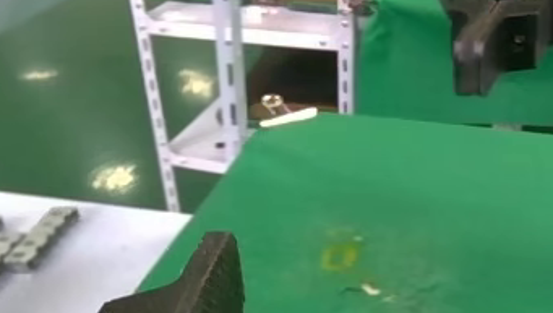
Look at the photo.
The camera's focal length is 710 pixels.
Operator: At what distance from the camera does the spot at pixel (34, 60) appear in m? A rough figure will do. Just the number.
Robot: 3.2
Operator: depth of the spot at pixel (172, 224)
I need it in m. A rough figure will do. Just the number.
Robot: 0.9
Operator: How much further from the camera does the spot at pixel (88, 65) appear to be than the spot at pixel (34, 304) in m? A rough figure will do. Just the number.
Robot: 2.4
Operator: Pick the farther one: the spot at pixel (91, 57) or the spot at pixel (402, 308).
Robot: spot at pixel (91, 57)
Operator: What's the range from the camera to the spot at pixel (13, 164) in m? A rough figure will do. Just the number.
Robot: 2.4
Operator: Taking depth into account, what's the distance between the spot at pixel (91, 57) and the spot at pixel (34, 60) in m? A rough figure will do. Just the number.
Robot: 0.2
